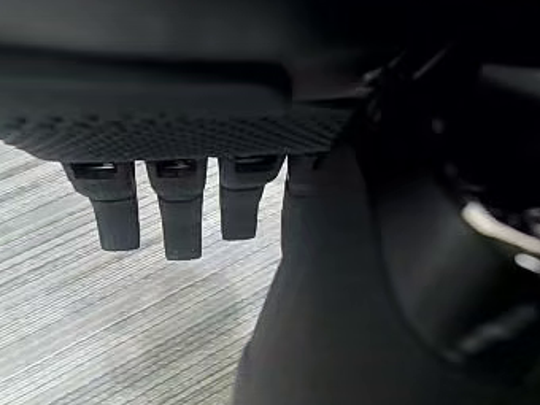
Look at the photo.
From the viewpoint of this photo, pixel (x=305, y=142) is 8 cm away.
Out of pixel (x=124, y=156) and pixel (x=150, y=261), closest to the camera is pixel (x=124, y=156).
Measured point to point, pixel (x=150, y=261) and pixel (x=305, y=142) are 49 cm apart.
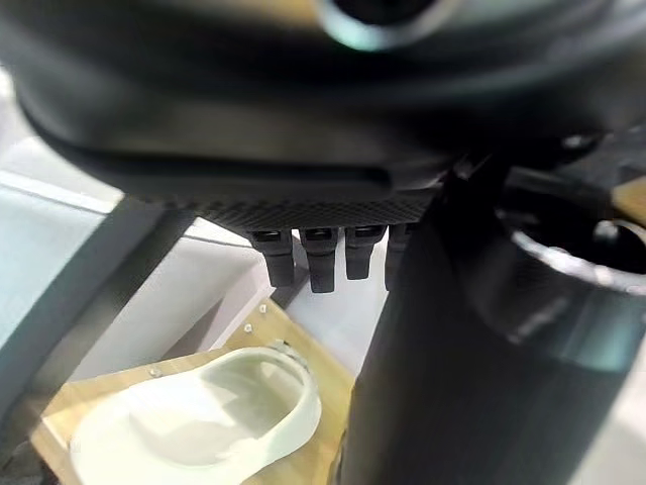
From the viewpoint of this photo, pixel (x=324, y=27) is 4 cm away.
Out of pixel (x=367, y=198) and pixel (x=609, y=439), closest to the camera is pixel (x=367, y=198).
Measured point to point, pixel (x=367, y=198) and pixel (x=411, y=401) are 4 cm apart.
